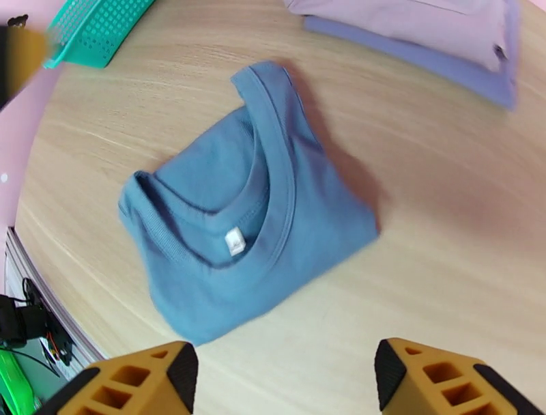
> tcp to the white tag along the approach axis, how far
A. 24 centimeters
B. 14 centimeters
B. 14 centimeters
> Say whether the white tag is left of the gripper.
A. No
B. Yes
B. Yes
